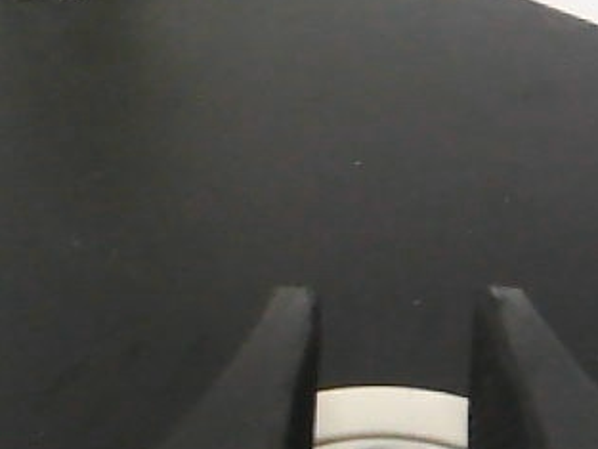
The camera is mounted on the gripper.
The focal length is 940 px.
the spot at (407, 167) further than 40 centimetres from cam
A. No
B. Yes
B
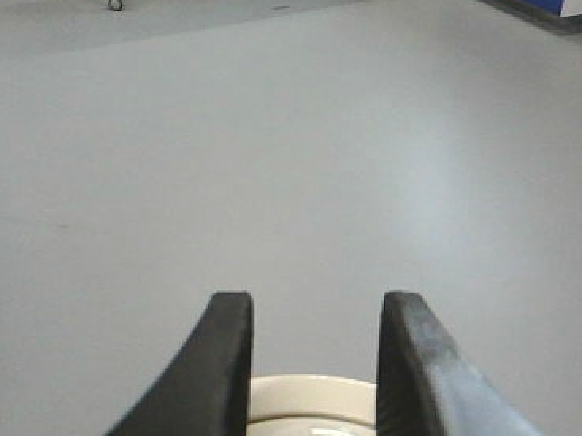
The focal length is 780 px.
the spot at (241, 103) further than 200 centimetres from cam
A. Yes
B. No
A
